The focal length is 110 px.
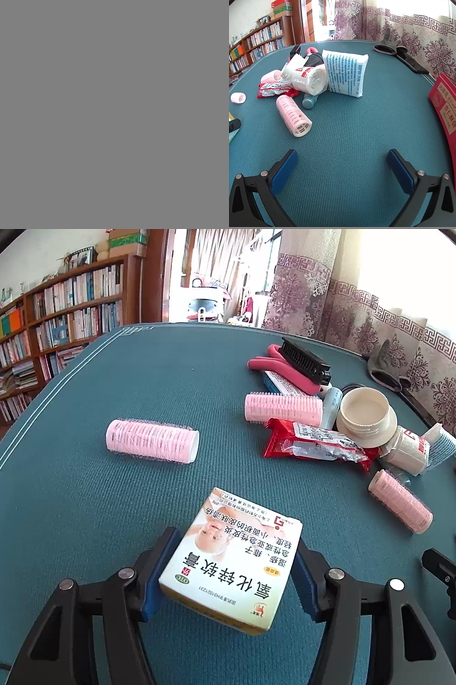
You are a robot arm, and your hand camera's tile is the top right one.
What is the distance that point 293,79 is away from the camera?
0.452ft

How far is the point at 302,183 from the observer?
0.090 meters

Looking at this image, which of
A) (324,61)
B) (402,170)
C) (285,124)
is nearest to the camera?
(402,170)

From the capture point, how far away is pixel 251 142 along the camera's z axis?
11.8cm

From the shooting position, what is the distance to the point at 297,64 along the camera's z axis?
0.489 ft

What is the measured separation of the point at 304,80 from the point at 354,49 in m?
0.312

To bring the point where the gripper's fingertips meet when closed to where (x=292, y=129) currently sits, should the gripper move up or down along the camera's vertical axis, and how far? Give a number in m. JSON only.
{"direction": "up", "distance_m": 0.025}

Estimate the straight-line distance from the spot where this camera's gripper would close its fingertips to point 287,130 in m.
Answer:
0.081

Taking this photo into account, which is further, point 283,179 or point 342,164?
point 342,164

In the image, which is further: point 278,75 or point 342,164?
point 278,75

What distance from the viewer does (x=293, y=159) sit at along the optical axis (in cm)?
9.5

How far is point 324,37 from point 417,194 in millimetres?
3394

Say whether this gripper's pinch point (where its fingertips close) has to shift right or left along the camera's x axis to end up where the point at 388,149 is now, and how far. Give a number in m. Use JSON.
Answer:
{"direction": "right", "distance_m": 0.054}

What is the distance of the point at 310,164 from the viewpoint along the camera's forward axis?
104 millimetres

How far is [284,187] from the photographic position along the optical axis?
0.276ft

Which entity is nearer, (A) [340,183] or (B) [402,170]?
(B) [402,170]

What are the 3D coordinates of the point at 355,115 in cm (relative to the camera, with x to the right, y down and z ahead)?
(1.8, 0.2, 14.7)

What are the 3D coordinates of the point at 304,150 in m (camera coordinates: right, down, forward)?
(-0.045, 0.043, 0.115)

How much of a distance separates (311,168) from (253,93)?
254mm

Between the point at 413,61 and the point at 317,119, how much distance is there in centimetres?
37.4

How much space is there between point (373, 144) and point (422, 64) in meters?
0.406

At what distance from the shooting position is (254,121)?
0.477ft

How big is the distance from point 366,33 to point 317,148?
65.3cm

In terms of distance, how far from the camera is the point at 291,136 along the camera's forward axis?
5.04 inches

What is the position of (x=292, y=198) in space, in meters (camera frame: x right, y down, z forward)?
(-0.054, 0.088, 0.077)

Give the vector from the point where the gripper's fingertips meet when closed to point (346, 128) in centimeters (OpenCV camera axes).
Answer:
(0.3, -2.5, 0.7)

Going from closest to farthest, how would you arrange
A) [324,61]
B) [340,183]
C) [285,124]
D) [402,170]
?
[402,170]
[340,183]
[324,61]
[285,124]
